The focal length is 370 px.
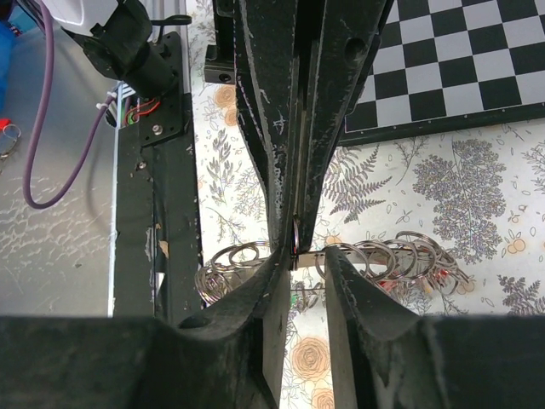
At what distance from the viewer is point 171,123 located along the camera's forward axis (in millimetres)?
530

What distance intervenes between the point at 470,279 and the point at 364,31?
0.28 meters

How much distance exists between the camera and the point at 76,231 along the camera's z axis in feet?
1.74

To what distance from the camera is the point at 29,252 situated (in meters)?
0.55

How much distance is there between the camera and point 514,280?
30.7 cm

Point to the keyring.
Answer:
(295,238)

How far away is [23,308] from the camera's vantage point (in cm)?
51.7

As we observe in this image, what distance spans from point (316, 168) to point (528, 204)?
292 millimetres

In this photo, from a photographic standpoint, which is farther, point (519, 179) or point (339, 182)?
point (339, 182)

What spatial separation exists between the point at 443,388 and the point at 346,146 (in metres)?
0.40

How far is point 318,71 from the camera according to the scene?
0.13 meters

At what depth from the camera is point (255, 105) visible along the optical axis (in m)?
0.17

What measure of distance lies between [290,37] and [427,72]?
0.33 meters

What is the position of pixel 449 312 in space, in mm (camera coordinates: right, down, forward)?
(161, 99, 320)

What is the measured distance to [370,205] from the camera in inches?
15.13

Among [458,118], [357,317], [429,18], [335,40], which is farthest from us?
[429,18]

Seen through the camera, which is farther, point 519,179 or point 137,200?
point 137,200

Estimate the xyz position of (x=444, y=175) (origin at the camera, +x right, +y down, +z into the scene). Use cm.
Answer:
(17.8, -3.0, 36.5)
